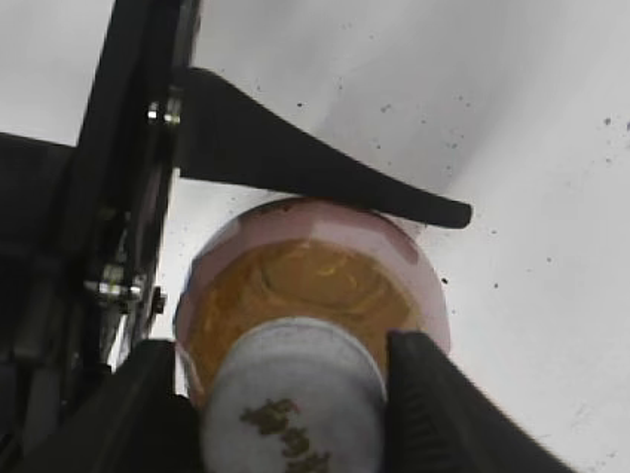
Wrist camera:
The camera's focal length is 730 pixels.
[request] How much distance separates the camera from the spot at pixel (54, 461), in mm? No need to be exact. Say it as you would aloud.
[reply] Eighty-one millimetres
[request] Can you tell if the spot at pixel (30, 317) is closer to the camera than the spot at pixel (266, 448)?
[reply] No
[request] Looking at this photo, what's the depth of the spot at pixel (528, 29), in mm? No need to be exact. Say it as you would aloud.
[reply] Three hundred four millimetres
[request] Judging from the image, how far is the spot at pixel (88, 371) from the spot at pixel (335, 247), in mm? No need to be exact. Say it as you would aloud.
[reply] Sixty-four millimetres
